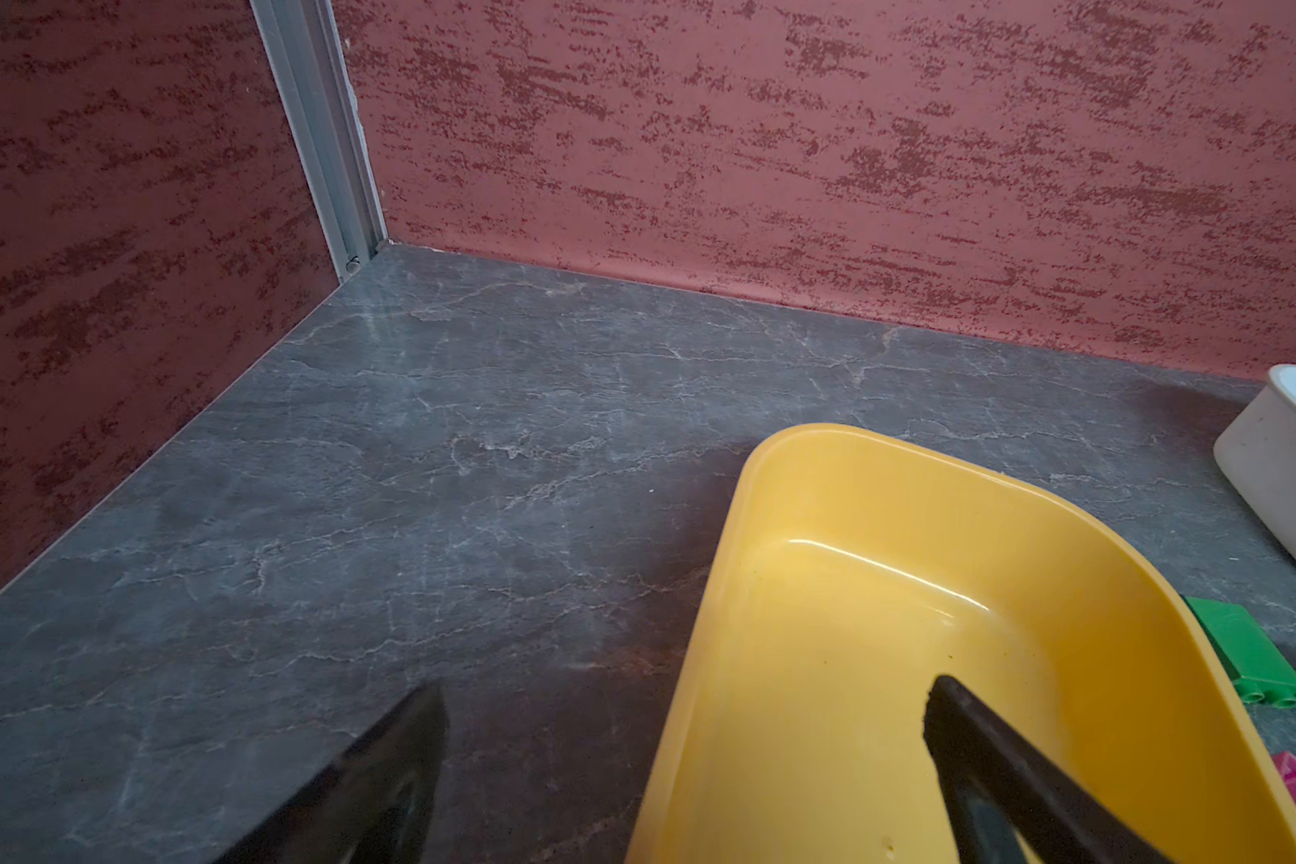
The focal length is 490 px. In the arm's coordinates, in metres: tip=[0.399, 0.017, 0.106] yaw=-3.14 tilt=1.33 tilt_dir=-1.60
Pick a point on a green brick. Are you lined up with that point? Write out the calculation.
Green brick: pixel (1255, 661)
Spot straight below the gripper: (665, 760)
Gap right in the picture ≈ 0.276 m
Gap up in the picture ≈ 0.064 m
Picture right, in the arm's axes = (cos(yaw), sin(yaw)) = (cos(-3.14), sin(-3.14)) = (-1.000, -0.002)
Picture up, in the arm's axes = (-sin(yaw), cos(yaw)) = (0.002, -1.000)
Move = gap right × picture right + gap up × picture up = 0.276 × (-1.000, -0.002) + 0.064 × (0.002, -1.000) = (-0.276, -0.065) m
Goal = tip + move = (0.399, 0.017) + (-0.276, -0.065) = (0.123, -0.048) m
Length of the move = √((-0.276)² + (-0.065)²) = 0.284 m
Lined up (within 0.02 m)? 0.284 ≥ 0.02, so no
